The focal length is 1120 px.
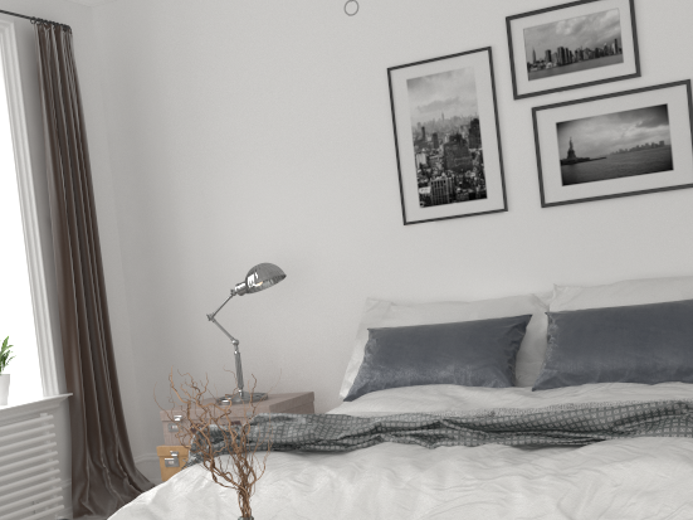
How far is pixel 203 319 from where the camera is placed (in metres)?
6.38

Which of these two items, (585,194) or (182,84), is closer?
(585,194)

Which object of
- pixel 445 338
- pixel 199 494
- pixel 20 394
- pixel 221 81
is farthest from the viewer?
pixel 221 81

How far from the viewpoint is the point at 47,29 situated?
19.8 ft

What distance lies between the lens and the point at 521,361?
527cm

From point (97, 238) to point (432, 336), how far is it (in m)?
2.09

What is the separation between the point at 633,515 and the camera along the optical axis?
3.12 metres

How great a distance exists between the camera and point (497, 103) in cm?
566

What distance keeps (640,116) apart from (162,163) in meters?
2.64

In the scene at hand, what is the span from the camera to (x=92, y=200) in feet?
20.4

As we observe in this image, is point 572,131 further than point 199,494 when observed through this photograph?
Yes

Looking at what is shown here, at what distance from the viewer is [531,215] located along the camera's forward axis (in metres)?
5.61

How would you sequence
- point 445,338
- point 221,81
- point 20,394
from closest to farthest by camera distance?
point 445,338
point 20,394
point 221,81

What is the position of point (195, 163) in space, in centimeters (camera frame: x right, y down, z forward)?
(-86, -55, 636)

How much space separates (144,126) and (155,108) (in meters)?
0.13

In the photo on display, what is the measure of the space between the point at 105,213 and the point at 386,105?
5.91 ft

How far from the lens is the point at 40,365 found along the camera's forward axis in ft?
19.2

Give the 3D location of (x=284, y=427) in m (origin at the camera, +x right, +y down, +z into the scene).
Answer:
(-0.23, 0.62, 4.10)

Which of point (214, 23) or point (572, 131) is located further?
point (214, 23)

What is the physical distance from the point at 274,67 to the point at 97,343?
1.79m

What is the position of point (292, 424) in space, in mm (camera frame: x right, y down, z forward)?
(-200, 612, 4114)

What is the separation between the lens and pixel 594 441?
11.9 ft

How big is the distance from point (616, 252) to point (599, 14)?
111cm
